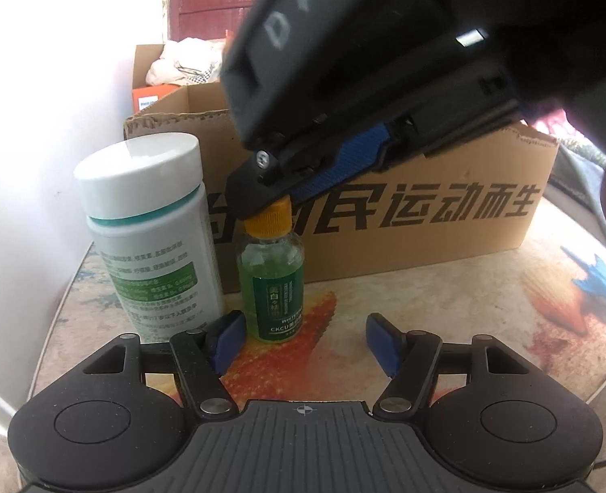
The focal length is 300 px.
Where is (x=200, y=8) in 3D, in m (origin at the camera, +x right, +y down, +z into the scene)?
(-0.653, -1.503, 1.396)

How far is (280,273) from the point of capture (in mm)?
127

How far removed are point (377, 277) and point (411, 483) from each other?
0.17 meters

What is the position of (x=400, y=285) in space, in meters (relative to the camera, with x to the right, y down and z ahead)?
(0.066, 0.026, 0.197)

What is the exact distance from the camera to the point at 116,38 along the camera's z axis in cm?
91.2

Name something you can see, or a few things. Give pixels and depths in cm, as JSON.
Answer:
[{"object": "cardboard box", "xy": [426, 207], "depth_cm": 17.8}, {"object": "table", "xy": [466, 304], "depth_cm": 18.1}, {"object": "green dropper bottle", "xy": [271, 280], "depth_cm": 12.7}, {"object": "white pill bottle", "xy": [151, 239], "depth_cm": 9.1}]

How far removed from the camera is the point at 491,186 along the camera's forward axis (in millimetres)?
180

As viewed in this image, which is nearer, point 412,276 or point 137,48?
point 412,276

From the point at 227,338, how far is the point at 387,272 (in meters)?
0.13

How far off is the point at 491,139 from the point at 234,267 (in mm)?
178

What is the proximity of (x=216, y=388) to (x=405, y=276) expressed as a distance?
0.17 m

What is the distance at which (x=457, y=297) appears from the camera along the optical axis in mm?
187

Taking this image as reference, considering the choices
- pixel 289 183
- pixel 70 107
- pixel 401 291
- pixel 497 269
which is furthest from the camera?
pixel 70 107

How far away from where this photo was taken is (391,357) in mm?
99

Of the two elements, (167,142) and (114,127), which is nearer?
(167,142)

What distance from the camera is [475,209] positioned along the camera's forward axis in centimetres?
19.0

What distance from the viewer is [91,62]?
0.77 metres

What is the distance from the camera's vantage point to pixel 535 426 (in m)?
0.04
